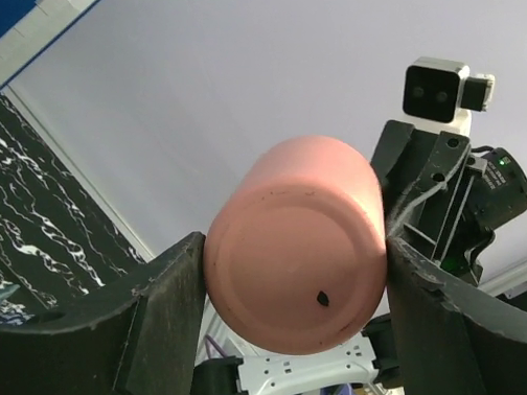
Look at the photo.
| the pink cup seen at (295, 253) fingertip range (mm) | 20 |
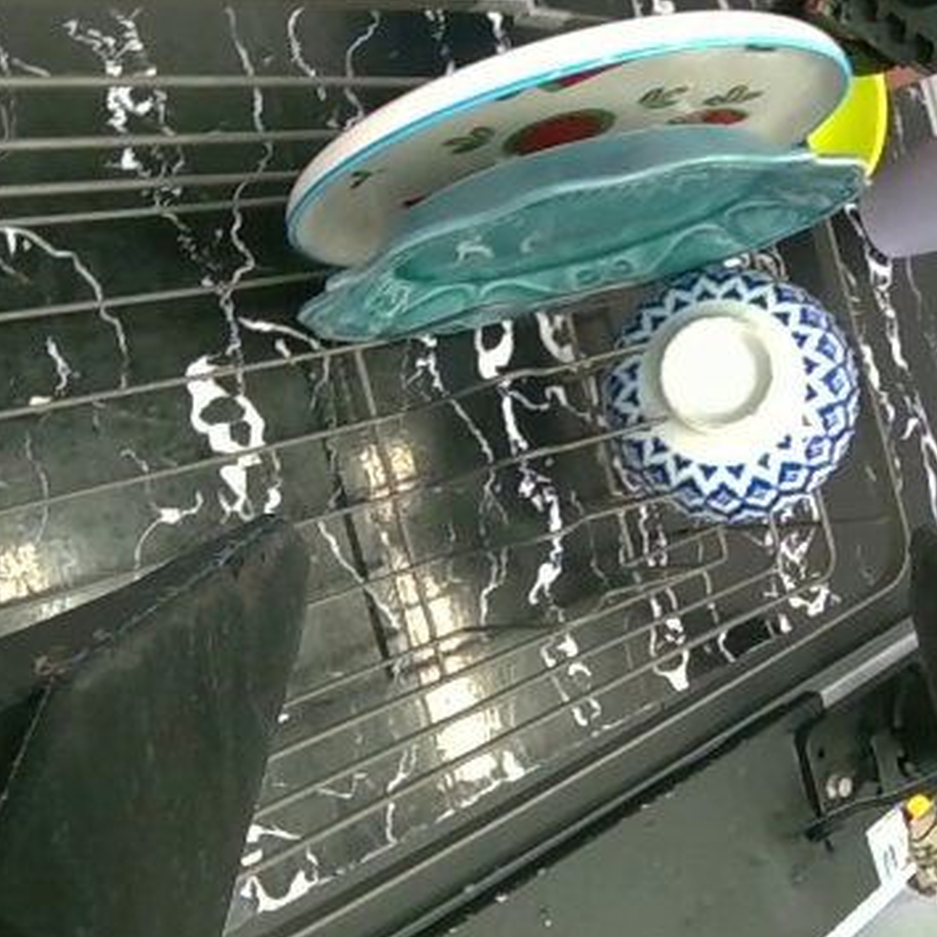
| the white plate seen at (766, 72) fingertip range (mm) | 256 |
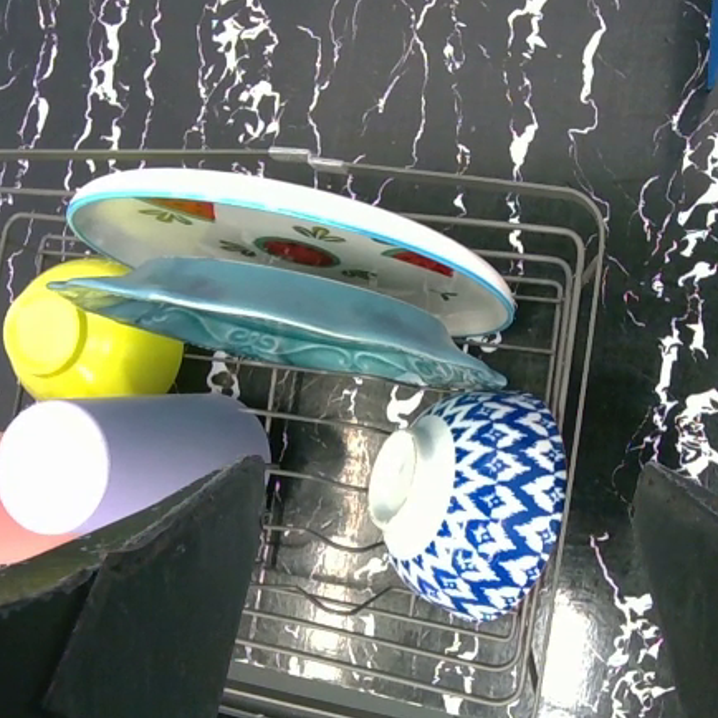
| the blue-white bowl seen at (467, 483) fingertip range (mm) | 131 |
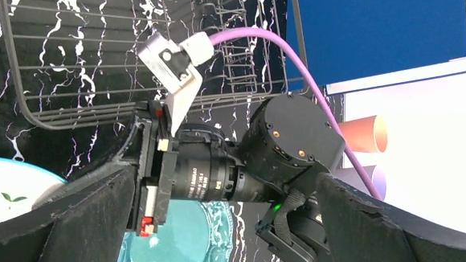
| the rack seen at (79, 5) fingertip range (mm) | 331 |
